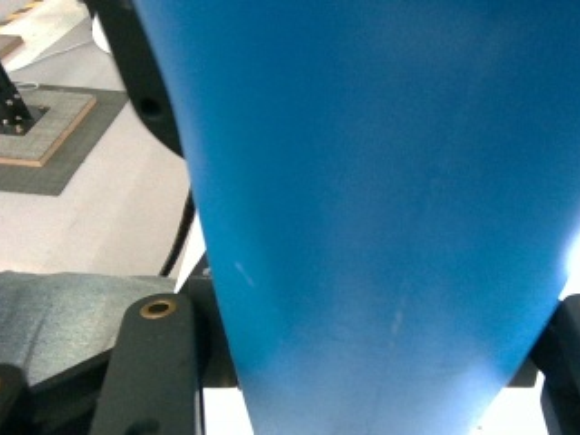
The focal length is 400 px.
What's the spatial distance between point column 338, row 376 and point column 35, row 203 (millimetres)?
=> 1375
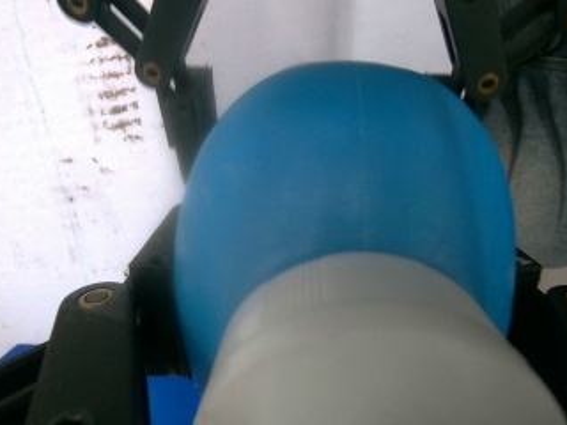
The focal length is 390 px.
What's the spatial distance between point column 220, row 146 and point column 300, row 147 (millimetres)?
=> 19
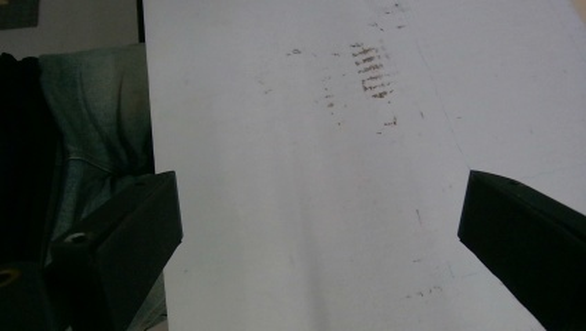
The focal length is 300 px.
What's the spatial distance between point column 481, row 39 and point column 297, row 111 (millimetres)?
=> 231
